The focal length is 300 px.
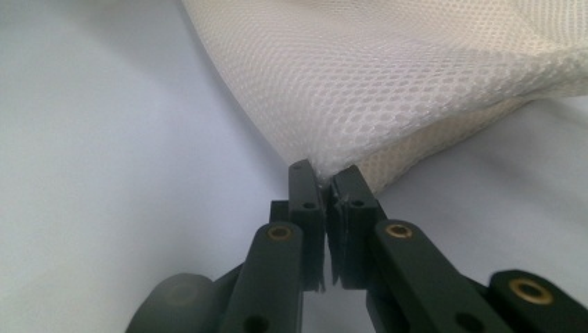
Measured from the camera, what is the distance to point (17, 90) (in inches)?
8.33

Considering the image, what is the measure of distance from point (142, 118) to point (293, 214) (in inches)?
6.16

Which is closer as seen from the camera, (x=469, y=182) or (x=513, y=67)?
(x=513, y=67)

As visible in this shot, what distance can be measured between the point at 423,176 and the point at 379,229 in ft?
0.352

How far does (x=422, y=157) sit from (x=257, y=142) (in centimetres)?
9.4

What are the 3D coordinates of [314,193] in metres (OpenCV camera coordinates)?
(0.006, 0.008, 0.086)

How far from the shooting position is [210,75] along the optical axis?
0.210m

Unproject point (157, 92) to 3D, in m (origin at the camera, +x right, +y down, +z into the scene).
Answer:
(-0.092, -0.050, 0.204)

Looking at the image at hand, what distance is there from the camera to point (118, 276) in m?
0.143

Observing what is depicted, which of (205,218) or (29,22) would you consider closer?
(205,218)

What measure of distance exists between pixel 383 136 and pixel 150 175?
13.2 centimetres

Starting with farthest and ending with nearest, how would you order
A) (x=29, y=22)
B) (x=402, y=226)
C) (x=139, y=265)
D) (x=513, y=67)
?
(x=29, y=22) → (x=139, y=265) → (x=513, y=67) → (x=402, y=226)

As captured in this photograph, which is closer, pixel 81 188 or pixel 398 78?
pixel 398 78

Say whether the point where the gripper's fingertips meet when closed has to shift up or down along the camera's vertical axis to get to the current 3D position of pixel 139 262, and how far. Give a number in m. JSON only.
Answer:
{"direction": "down", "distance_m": 0.040}

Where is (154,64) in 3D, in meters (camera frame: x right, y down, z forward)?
(-0.101, -0.074, 0.218)

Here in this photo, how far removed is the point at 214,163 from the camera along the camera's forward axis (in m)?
0.173

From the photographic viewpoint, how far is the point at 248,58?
0.583 ft

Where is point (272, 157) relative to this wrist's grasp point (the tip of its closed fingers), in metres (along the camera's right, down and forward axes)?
(-0.021, -0.012, 0.063)

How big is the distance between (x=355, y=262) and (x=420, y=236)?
18 mm

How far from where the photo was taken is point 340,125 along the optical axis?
0.346 ft

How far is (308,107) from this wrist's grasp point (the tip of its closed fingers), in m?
0.032

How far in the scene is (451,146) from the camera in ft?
0.564

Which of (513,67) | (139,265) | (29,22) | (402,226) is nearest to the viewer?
(402,226)

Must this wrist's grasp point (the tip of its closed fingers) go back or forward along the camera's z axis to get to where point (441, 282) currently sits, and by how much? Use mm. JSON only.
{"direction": "back", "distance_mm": 58}

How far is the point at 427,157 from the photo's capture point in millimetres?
169

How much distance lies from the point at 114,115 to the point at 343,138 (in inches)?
6.45

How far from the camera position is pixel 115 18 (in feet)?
0.808
